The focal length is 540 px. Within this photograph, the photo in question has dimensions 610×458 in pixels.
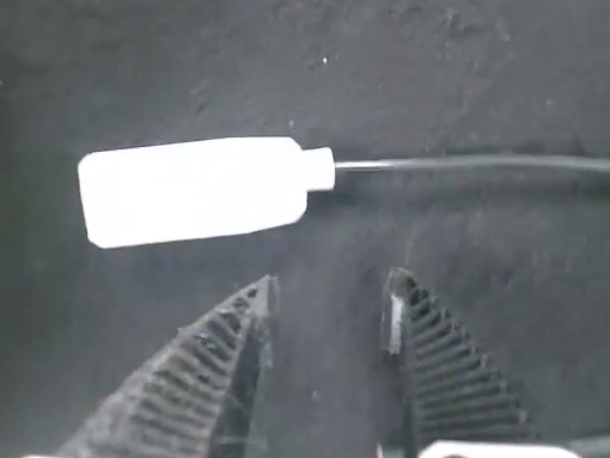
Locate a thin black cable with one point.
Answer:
[513,164]

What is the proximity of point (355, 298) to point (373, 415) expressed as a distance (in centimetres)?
3.6

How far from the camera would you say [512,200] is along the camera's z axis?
150mm

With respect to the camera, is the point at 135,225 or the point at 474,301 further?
the point at 474,301

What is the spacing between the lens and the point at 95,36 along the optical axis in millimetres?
140

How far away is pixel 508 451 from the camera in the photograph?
0.08 meters

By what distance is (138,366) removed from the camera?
157mm

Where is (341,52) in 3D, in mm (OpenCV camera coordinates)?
(10, -46, 142)

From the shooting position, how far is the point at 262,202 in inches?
5.21

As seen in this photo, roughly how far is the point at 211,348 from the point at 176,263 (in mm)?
50

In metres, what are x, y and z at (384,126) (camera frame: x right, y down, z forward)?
(0.021, -0.028, 0.145)

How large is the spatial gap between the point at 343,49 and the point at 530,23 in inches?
1.94

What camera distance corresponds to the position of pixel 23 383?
157mm

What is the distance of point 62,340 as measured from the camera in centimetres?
15.5

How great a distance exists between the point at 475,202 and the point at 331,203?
0.04 metres

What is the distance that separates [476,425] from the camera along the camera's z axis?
88mm

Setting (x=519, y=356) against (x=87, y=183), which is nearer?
(x=87, y=183)

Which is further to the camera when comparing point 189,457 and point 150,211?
point 150,211
